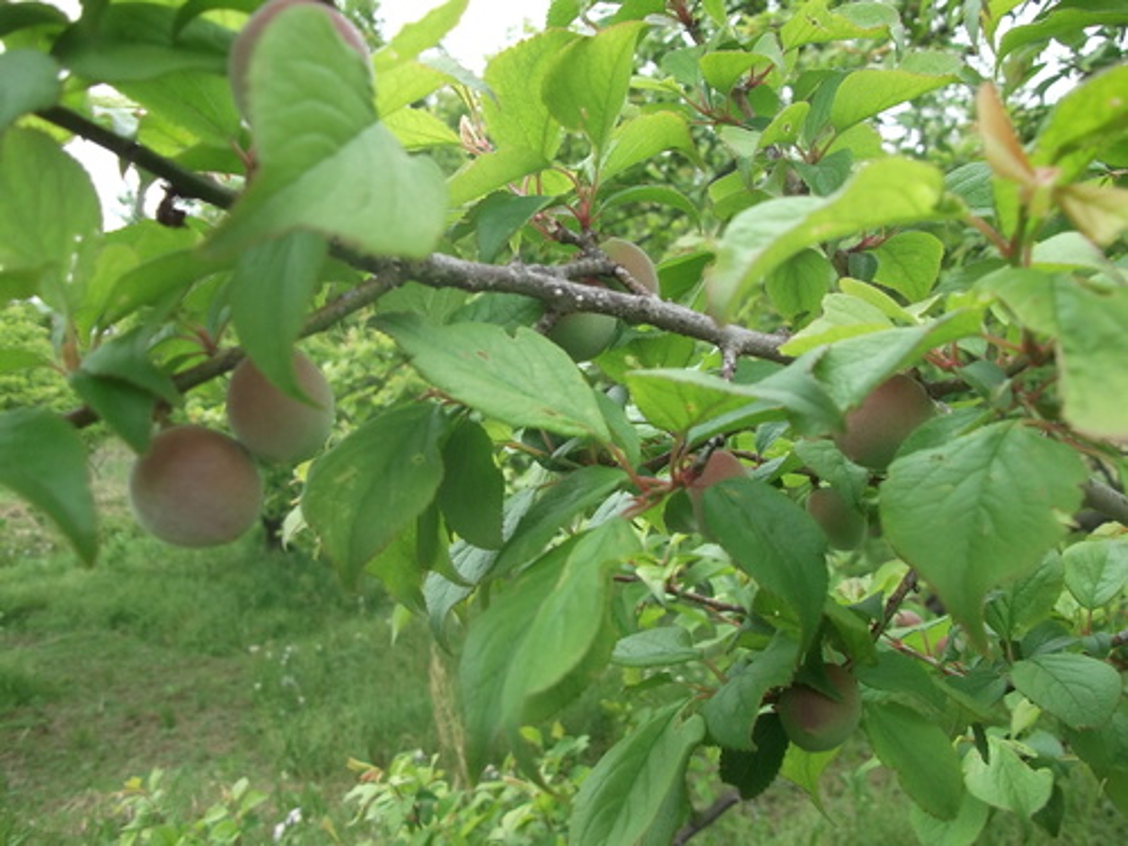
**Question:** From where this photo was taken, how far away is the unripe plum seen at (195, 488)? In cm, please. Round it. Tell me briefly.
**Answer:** The unripe plum seen at (195, 488) has a depth from the camera of 37 cm.

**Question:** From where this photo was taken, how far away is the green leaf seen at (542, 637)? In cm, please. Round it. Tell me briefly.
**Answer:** The green leaf seen at (542, 637) has a depth from the camera of 33 cm.

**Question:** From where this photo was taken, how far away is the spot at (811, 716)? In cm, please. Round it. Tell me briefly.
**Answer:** The spot at (811, 716) has a depth from the camera of 47 cm.

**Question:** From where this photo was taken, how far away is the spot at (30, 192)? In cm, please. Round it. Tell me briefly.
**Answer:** The spot at (30, 192) has a depth from the camera of 34 cm.

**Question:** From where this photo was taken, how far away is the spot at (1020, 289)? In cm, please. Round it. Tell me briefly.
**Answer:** The spot at (1020, 289) has a depth from the camera of 31 cm.

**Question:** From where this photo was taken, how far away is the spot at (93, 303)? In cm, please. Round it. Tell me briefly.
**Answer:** The spot at (93, 303) has a depth from the camera of 35 cm.

